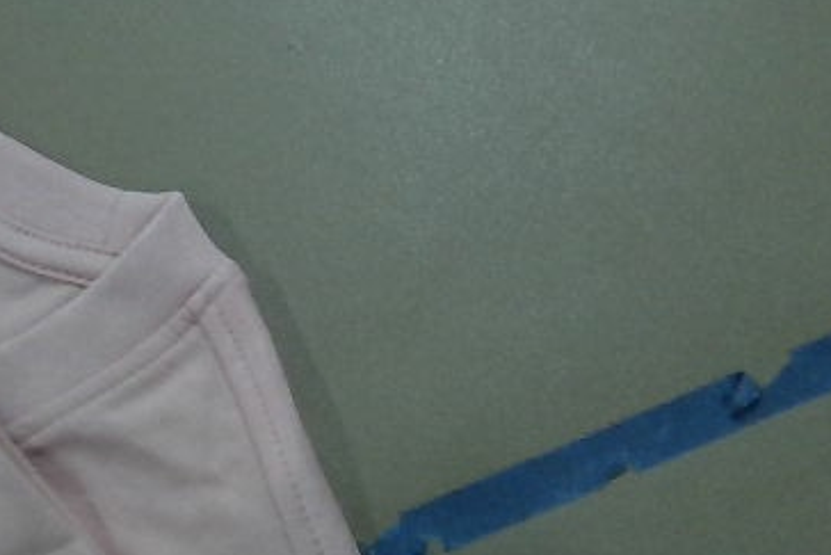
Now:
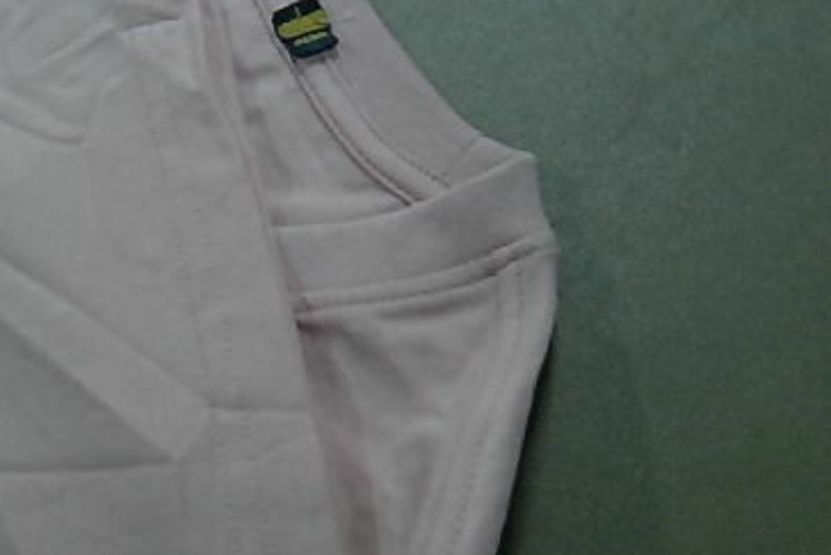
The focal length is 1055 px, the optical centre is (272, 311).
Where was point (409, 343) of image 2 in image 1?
moved
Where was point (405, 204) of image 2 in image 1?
moved
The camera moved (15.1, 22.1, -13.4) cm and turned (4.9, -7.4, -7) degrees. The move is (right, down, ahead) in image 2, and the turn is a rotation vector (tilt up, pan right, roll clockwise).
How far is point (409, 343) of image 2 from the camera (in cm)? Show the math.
Same point in image 1: it moved, so can't triangulate
Depth by eye ≈ 21.3 cm
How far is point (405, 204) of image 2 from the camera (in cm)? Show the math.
Same point in image 1: it moved, so can't triangulate
Depth by eye ≈ 22.5 cm
